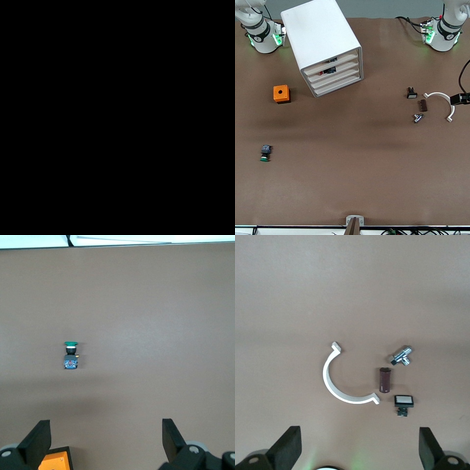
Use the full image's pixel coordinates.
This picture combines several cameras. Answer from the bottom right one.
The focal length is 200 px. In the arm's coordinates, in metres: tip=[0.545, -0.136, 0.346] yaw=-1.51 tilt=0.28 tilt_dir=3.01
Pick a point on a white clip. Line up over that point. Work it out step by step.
White clip: at (330, 385)
Where the gripper would land: (375, 335)
Offset right in the image ≈ -0.122 m
Offset up in the image ≈ -0.134 m
Image right, in the arm's axes = (cos(yaw), sin(yaw)) = (cos(-1.51), sin(-1.51)) = (0.061, -0.998)
Image up, in the arm's axes = (-sin(yaw), cos(yaw)) = (0.998, 0.061)
Move = offset right × image right + offset up × image up = -0.122 × (0.061, -0.998) + (-0.134) × (0.998, 0.061) = (-0.141, 0.114) m
Goal = tip + move = (0.545, -0.136) + (-0.141, 0.114) = (0.404, -0.022) m
Distance to move = √((-0.141)² + 0.114²) = 0.181 m
Already lined up (within 0.02 m)? 0.181 ≥ 0.02, so no
